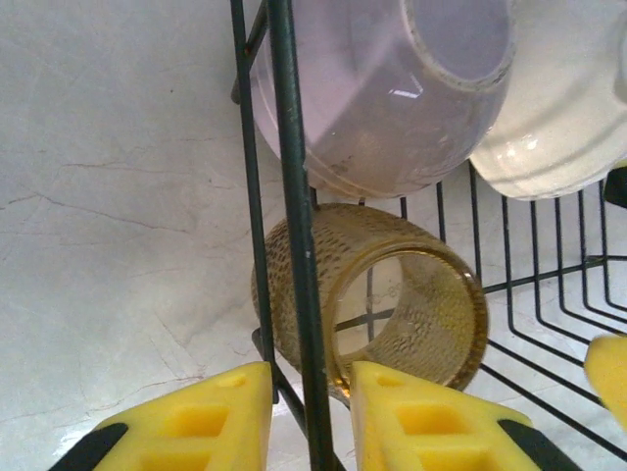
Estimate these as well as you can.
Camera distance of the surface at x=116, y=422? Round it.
6 centimetres.
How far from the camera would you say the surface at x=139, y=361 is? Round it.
17 centimetres.
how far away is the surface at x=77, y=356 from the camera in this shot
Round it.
16 centimetres.
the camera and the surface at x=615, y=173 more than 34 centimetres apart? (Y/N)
N.
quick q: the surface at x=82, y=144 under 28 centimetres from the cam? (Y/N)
Y.
